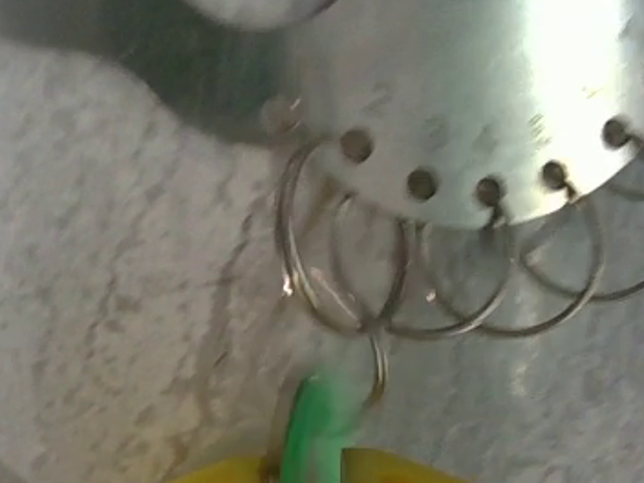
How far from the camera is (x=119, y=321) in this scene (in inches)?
3.52

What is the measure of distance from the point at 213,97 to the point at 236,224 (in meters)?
0.016

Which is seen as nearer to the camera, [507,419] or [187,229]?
[187,229]

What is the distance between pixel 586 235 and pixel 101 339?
6.7cm

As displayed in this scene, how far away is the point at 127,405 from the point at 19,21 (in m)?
0.049

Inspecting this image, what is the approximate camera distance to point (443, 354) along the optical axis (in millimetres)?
102

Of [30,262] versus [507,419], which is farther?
[507,419]

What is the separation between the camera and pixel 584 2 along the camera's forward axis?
0.296ft

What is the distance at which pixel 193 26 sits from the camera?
0.080 metres

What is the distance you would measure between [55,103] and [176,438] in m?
0.047

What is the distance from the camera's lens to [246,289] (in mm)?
92

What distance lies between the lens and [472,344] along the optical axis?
0.103m

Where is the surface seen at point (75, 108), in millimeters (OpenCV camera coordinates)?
(-28, -15, 80)

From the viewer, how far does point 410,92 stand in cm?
8.9

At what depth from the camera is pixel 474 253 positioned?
0.322 ft

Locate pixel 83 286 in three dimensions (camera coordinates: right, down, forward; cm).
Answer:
(-2.9, 0.5, 8.7)

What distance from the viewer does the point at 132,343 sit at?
0.091m

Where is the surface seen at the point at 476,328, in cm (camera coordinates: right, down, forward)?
(2.2, 1.2, 10.2)
